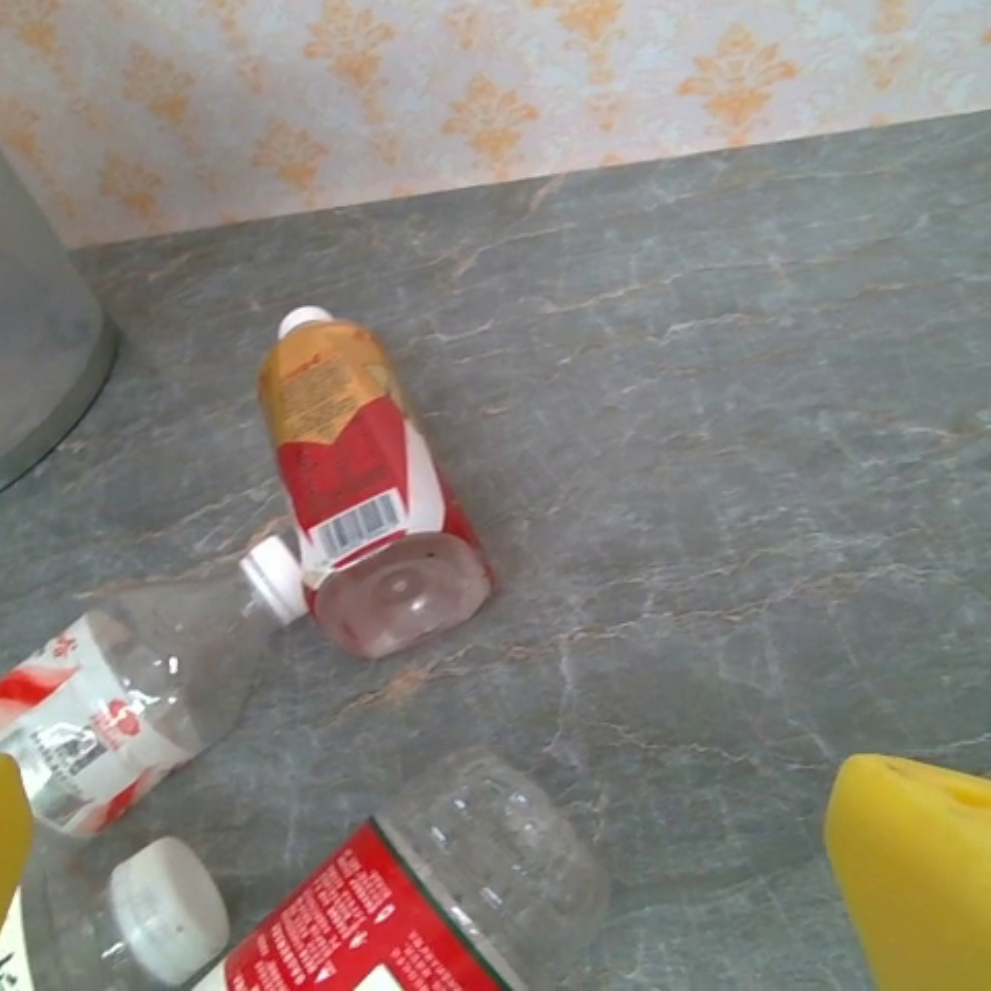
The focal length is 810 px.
To land on the red-labelled bottle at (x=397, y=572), should the red label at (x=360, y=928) move up or down on screen?
A: down
B: up
Answer: B
I'm curious, is the red-labelled bottle narrower than 30 mm?
A: No
B: Yes
Answer: A
